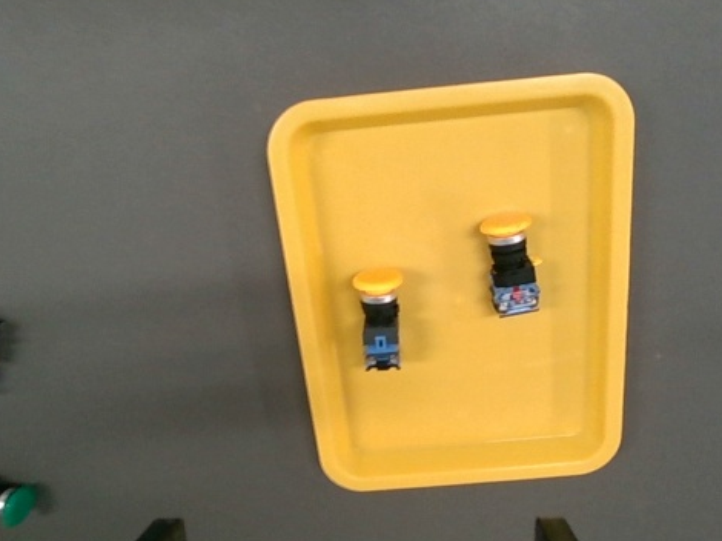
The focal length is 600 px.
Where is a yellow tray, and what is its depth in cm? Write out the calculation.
Location: (386, 180)
Opposite edges: (446, 87), (482, 479)
Size in pixels = sqrt((482 - 446)^2 + (479 - 87)^2) = 394 px
Real size: about 33.2 cm
Depth = focal length * real size / size in pixels = 600 * 33.2 / 394 = 50.6 cm
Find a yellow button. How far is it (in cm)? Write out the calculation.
Location: (375, 282)
Opposite edges: (352, 282), (401, 282)
Size in pixels = 401 - 352 = 49 px
Real size: about 3.9 cm
Depth = focal length * real size / size in pixels = 600 * 3.9 / 49 = 47.8 cm
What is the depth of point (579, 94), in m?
0.422
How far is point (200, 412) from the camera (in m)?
0.551
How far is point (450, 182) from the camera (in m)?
0.469
